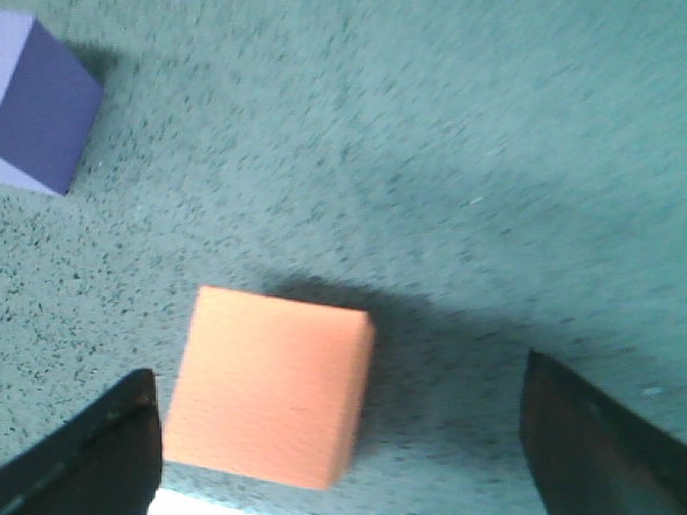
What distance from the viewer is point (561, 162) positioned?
266mm

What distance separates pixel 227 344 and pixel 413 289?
0.095 metres

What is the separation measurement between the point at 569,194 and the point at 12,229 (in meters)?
0.264

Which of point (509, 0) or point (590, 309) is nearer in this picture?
point (590, 309)

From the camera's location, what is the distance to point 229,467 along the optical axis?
189 mm

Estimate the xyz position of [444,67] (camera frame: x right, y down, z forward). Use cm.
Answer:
(4.9, -9.3, 28.1)

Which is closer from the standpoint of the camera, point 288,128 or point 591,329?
point 591,329

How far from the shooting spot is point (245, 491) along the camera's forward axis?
0.804 feet

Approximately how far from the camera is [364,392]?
0.820 feet

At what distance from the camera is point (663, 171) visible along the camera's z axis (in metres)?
0.261

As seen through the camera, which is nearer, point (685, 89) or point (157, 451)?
point (157, 451)

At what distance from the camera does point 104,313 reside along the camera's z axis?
268mm

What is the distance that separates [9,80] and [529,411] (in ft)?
0.744

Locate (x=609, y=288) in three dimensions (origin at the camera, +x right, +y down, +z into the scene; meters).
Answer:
(0.114, 0.013, 0.252)

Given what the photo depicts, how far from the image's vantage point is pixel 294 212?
271mm

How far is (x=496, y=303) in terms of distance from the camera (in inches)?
10.00

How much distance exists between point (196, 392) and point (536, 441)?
0.121 m

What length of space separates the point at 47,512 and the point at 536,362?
0.084 meters

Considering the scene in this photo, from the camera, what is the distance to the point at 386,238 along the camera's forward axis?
0.869 feet

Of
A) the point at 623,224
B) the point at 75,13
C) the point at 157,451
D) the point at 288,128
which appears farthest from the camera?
the point at 75,13

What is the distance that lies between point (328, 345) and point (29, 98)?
0.165 m

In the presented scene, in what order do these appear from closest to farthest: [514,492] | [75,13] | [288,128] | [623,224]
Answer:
[514,492] → [623,224] → [288,128] → [75,13]

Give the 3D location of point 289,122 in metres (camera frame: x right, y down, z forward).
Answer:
(-0.026, -0.066, 0.281)
